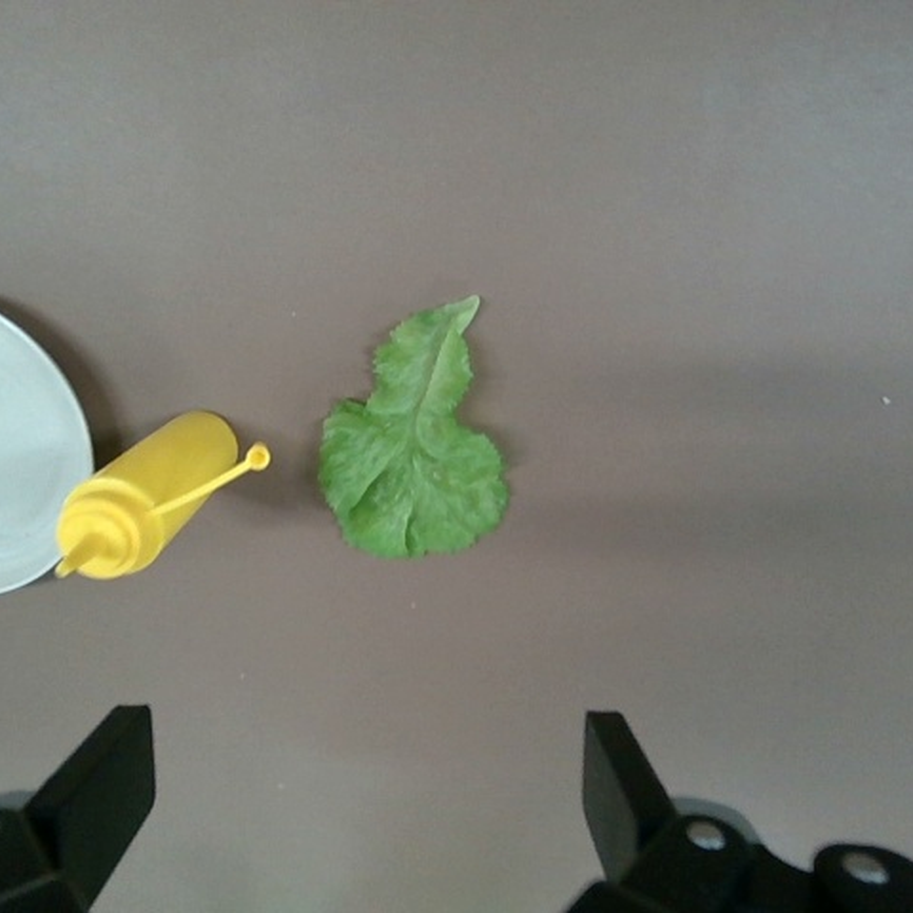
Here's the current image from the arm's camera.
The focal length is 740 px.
Moving from the green lettuce leaf to the yellow squeeze bottle at [120, 518], does the horizontal pixel coordinate increase?
no
Which way, right or left, should the view swing so the shot moves off the yellow squeeze bottle at [120, 518] and onto the green lettuce leaf?
right
